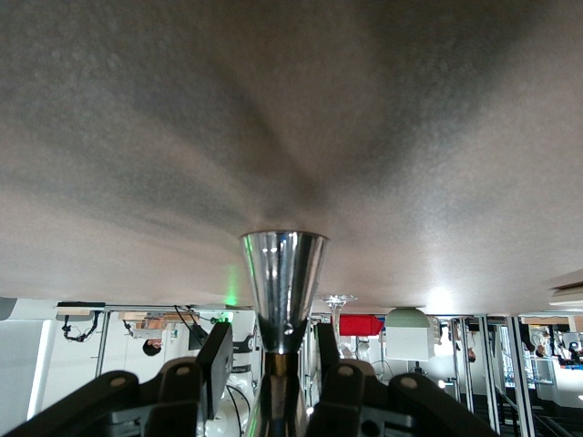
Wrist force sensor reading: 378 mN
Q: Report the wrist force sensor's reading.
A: The wrist force sensor reads 378 mN.
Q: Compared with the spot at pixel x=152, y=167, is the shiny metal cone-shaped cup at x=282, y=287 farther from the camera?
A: yes
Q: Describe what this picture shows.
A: An upside-down view from a gripper shows a shiny metal jigger-like object between black fingers against a plain greyish surface, with red, green and white objects and a room with metal frames in the background.
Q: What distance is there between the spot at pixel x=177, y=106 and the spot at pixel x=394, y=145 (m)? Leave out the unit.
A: 0.042
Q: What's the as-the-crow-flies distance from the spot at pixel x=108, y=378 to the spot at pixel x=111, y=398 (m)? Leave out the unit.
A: 0.009
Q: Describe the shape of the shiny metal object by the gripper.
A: It is shaped like an hourglass, with two cones joined at a narrow waist.
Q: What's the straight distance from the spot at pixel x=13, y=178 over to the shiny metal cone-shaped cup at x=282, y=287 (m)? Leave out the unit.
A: 0.094
